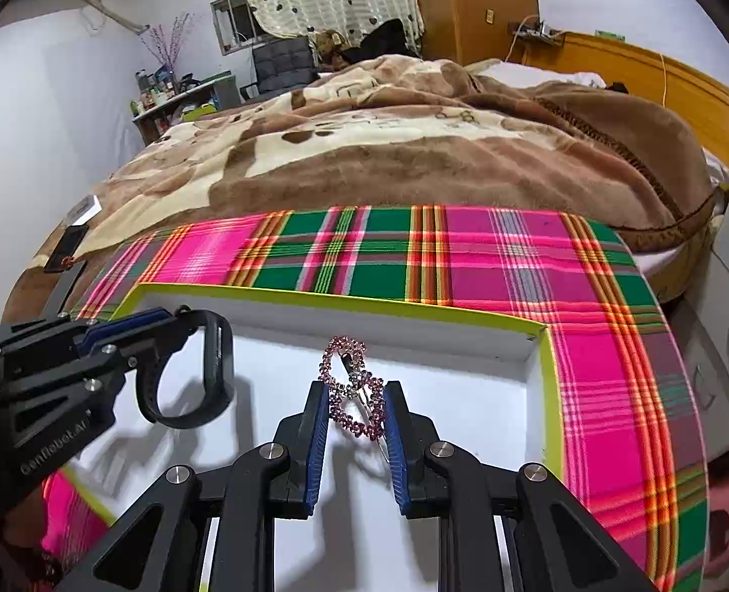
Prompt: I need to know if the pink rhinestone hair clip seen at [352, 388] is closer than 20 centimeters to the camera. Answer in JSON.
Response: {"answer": true}

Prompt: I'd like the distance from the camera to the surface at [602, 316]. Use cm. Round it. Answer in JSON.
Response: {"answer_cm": 17}

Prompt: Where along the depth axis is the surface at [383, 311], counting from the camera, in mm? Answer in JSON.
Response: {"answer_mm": 157}

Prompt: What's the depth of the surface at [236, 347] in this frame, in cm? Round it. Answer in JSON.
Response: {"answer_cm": 18}

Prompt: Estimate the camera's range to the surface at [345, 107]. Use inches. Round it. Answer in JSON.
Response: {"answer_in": 32}

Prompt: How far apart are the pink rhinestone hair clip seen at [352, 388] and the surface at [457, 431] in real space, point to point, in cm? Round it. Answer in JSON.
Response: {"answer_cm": 6}

